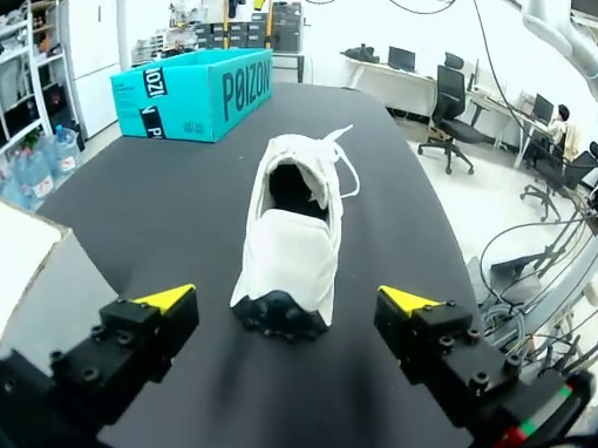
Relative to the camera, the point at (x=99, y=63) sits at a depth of 169.1 centimetres.
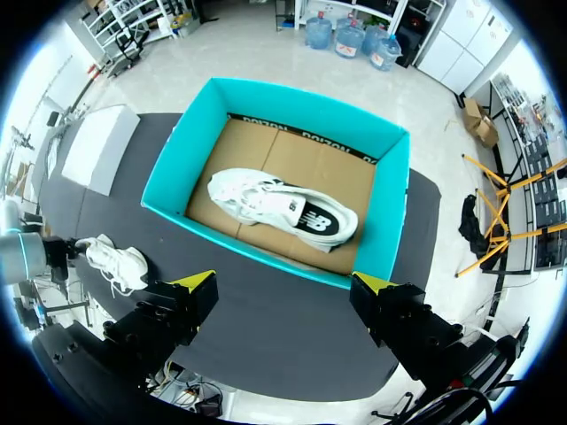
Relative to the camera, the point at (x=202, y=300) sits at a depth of 8.1 centimetres.
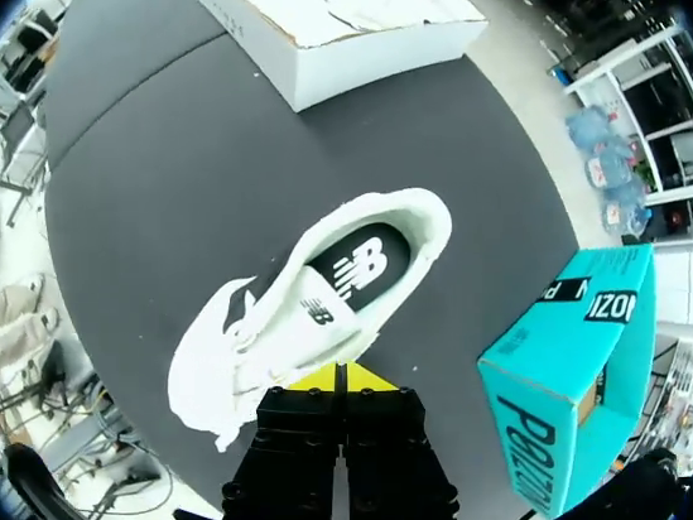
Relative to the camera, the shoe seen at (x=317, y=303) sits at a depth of 16.6 centimetres.
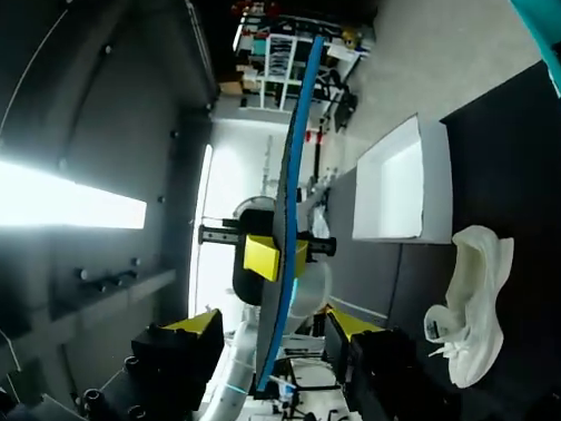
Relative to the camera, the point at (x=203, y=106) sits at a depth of 491.0 centimetres.
